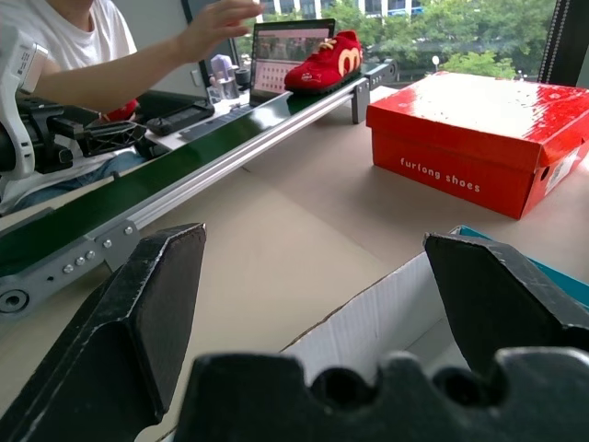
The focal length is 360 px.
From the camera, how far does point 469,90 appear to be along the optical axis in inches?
18.13

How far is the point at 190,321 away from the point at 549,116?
41.4 cm

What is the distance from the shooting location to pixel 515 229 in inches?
13.86

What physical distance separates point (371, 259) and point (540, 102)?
10.15 inches

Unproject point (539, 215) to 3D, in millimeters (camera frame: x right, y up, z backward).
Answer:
(248, 6, -362)

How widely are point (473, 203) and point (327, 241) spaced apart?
0.166m

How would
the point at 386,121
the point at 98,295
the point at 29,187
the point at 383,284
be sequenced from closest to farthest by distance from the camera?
the point at 98,295 < the point at 383,284 < the point at 386,121 < the point at 29,187

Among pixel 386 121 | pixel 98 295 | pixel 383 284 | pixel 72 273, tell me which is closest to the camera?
pixel 98 295

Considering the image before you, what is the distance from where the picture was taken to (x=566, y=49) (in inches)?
25.63

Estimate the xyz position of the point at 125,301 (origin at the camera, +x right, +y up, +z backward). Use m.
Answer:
(-0.028, -0.013, -0.060)

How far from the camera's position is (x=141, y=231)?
1.465ft

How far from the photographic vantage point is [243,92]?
106.3 cm

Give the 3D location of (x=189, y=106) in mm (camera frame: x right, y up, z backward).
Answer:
(-298, 334, -1053)

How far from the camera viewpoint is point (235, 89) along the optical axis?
105.3cm

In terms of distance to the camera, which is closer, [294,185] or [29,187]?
[294,185]

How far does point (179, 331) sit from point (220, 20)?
0.617 m

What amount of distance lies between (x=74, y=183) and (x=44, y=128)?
0.544 meters

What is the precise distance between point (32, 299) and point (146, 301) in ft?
1.005

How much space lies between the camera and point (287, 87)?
1.958 ft

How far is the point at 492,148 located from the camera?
35.3 centimetres

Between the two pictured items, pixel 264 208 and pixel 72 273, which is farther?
pixel 264 208

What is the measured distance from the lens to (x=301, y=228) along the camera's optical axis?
41.9 cm

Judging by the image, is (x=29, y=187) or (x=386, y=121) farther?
(x=29, y=187)
